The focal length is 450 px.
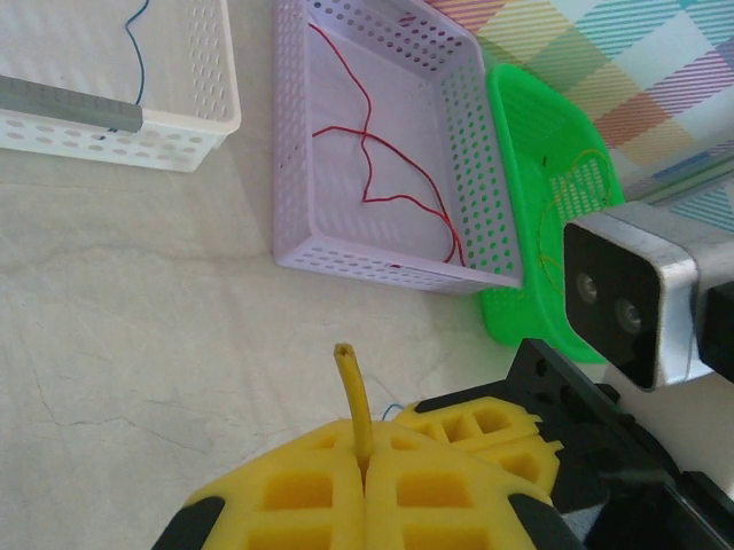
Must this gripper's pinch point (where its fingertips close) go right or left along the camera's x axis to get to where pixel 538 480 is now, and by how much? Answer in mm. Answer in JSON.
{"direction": "right", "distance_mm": 46}

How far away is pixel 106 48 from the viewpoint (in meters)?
0.355

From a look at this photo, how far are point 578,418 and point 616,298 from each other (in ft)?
0.153

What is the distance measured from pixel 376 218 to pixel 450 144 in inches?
6.87

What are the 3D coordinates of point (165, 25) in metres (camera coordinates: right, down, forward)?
(-0.172, -0.221, 0.393)

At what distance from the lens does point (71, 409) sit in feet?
0.892

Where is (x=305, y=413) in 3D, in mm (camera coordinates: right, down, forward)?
(-44, 110, 361)

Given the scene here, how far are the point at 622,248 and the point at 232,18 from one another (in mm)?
467

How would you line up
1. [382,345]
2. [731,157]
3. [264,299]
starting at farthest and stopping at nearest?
[731,157] > [382,345] > [264,299]

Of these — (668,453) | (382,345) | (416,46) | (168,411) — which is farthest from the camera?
(416,46)

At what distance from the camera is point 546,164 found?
2.327ft

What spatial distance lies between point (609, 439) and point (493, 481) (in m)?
0.082

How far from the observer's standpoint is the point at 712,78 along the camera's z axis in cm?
61.7

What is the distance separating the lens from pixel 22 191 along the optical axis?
0.293 m

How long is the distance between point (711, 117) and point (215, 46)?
28.97 inches

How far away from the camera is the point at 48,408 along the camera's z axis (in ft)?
0.871

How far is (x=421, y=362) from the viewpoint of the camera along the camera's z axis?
0.450 meters

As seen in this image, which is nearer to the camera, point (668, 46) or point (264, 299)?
point (264, 299)

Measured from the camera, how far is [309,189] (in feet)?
1.079

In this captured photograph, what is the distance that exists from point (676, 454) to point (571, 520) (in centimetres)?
4.2

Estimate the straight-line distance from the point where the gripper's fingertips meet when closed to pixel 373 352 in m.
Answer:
0.328

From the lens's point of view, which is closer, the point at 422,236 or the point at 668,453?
the point at 668,453

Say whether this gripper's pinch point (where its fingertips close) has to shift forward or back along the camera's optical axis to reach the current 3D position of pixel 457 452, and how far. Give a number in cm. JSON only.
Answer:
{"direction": "back", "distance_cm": 1.7}

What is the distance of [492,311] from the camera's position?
0.503 meters

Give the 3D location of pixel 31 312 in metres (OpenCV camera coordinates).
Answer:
(-0.203, 0.022, 0.276)

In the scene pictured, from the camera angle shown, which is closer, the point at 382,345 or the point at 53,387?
the point at 53,387

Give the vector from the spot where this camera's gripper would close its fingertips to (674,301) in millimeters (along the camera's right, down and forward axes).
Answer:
(72, -29, 10)
